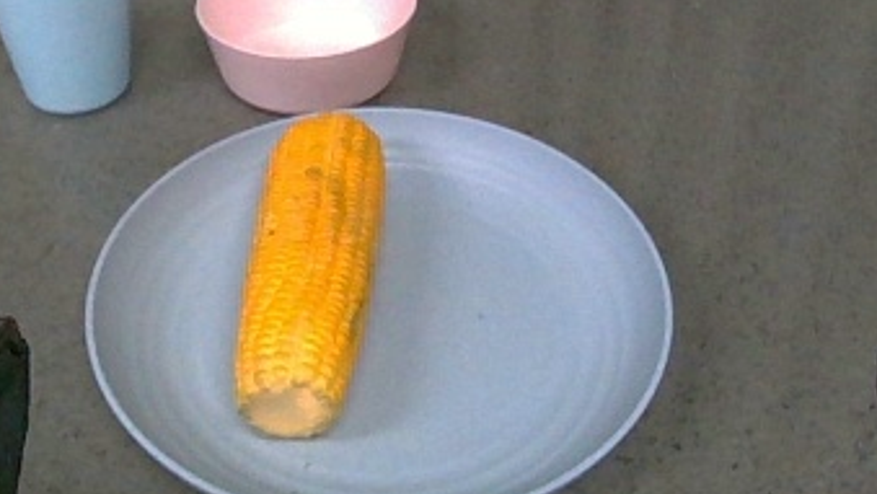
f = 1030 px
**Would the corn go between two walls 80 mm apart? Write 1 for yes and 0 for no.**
1

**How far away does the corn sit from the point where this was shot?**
378 mm

